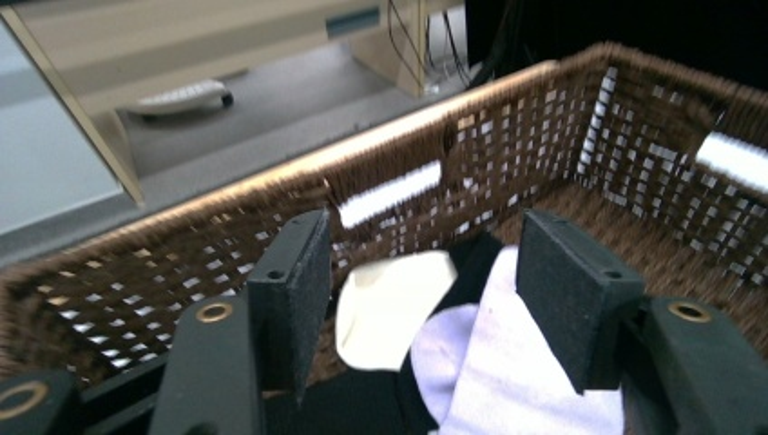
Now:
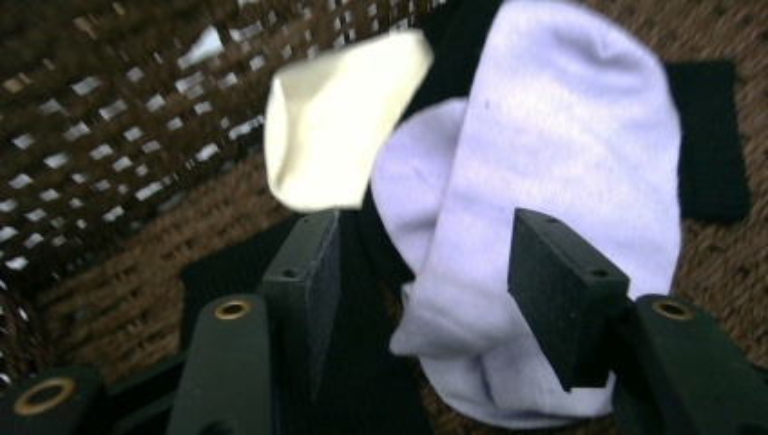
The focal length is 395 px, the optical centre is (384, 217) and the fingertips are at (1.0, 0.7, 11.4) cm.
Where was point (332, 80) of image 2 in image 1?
[386, 278]
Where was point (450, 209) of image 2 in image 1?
[464, 377]
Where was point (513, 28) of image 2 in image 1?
[507, 266]
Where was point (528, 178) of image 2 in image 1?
[516, 362]
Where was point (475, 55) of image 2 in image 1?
[484, 278]
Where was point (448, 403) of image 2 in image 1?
out of view
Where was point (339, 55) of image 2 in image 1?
[392, 261]
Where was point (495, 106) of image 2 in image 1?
[496, 312]
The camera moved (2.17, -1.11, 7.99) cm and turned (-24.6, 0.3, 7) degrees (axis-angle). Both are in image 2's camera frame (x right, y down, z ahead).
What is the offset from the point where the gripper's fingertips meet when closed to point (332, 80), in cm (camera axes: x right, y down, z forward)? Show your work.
Same point in image 1: (386, 278)
Lens distortion: small
Without the rotation = (386, 278) rotated by (24.6, -0.3, -7) degrees = (381, 105)
Parallax in x = 381 − 332 = 49 px
Pixels from centre = 381 − 384 = -3 px
Depth = (focal length × move right − pixels from centre × move ahead) ÷ parallax = (395 × 2.17 − (-3) × 7.99) ÷ 49 = (857.15 − (-23.97)) ÷ 49 = 881.12 ÷ 49 = 18.0 cm
Right of the camera = (x − centre x) × depth ÷ focal length = (332 − 384) × 18.0 ÷ 395 = -2.4 cm
Down from the camera = (y − centre y) × depth ÷ focal length = (80 − 217) × 18.0 ÷ 395 = -6.2 cm
Offset = (right, down, depth) − fingertips = (-2.4, -6.2, 18.0) − (1.0, 0.7, 11.4) = (-3.4, -6.9, 6.6) cm
Would closing now pinch that exact spot? no
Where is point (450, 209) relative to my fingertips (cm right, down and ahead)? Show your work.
Same point in image 1: (464, 377)
Lens distortion: small, but the shift is too small to rely on once the turn is undone
Depth by eye ≈ 13.0 cm
Right of the camera = (x − centre x) × depth ÷ focal length = (450 − 384) × 13.0 ÷ 395 = 2.2 cm
Down from the camera = (y − centre y) × depth ÷ focal length = (209 − 217) × 13.0 ÷ 395 = -0.3 cm
Offset = (right, down, depth) − fingertips = (2.2, -0.3, 13.0) − (1.0, 0.7, 11.4) = (1.2, -1.0, 1.6) cm
Would closing now pinch that exact spot? no
